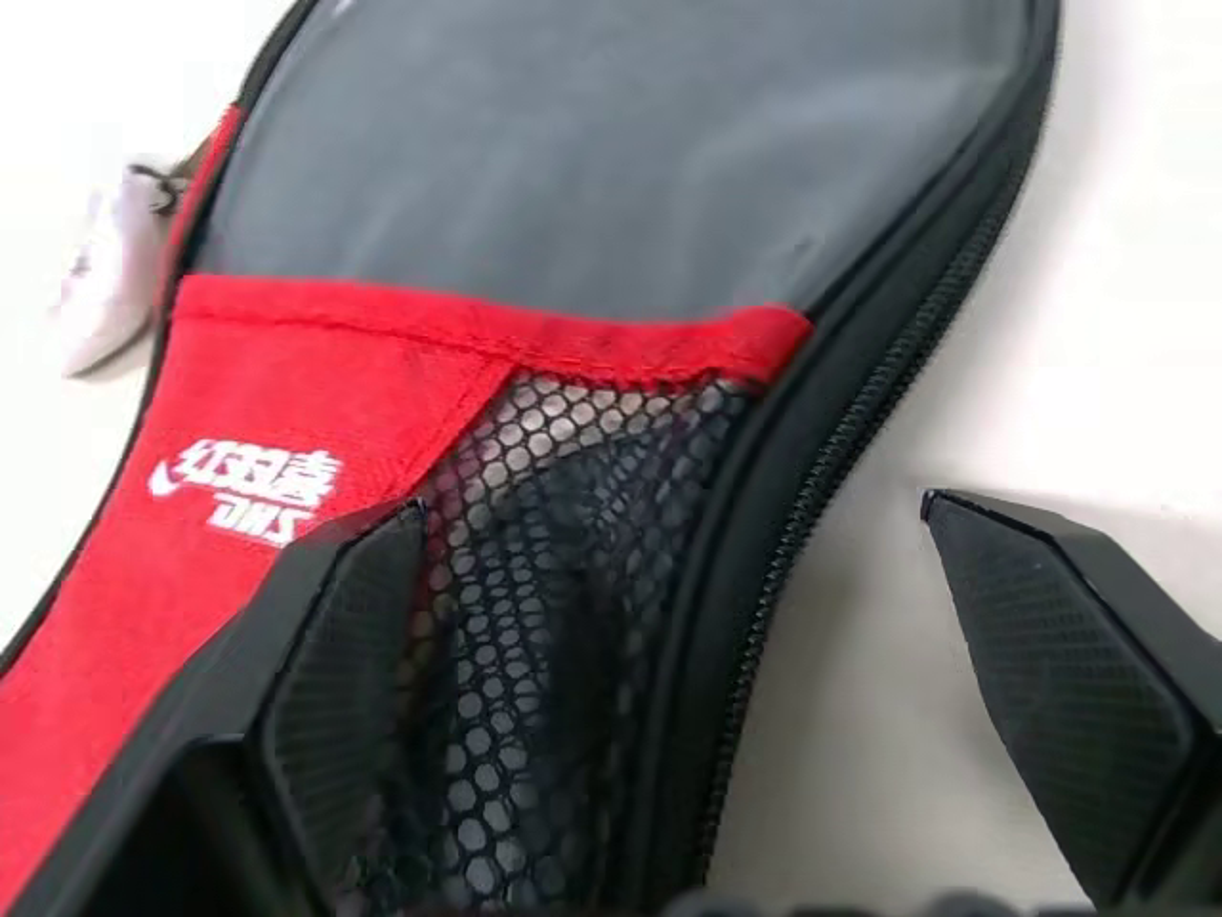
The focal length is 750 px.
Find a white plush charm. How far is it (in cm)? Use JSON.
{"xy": [107, 291], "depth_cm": 18.9}
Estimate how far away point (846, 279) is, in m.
0.097
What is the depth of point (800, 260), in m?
0.103
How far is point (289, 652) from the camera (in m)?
0.064
